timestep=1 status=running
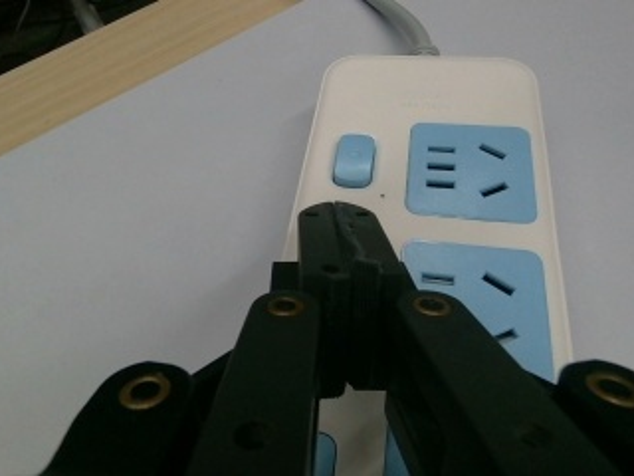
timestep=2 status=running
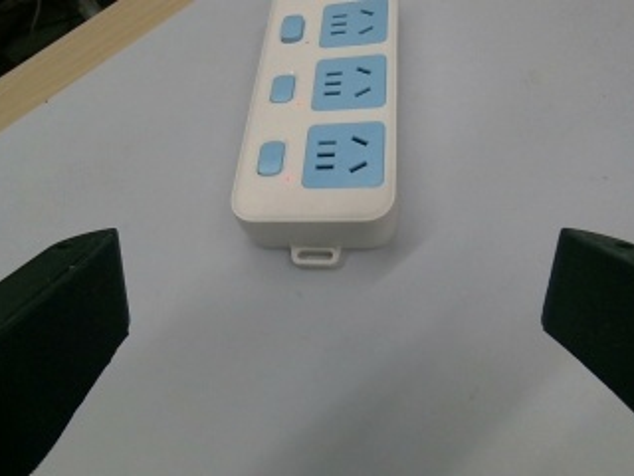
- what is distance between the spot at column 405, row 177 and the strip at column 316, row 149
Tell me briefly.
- Roughly 1.9 inches in a straight line.
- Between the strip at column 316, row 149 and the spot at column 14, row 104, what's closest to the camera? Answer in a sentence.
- The strip at column 316, row 149 sits closer.
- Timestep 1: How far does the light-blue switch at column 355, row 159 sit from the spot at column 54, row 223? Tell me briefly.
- Close to 4.8 inches.
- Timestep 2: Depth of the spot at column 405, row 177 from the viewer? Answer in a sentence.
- The camera is 8.3 inches from the spot at column 405, row 177.
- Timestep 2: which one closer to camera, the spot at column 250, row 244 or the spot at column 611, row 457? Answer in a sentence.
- The nearer one is the spot at column 611, row 457.
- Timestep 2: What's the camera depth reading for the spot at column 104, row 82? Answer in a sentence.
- The depth is 11.3 inches.
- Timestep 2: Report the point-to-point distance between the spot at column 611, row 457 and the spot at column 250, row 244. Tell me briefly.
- About 6.3 inches.
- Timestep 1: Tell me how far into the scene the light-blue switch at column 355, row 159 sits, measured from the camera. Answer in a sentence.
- That's 5.1 inches.
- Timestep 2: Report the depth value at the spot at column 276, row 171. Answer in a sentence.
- I'd say 7.5 inches.
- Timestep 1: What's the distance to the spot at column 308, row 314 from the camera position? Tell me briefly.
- Looks like 2.8 inches.
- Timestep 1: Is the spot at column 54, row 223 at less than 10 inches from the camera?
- yes
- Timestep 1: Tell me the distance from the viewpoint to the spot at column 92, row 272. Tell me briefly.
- Maybe 6.0 inches.
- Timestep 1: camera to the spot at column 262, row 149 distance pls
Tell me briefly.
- About 6.9 inches.
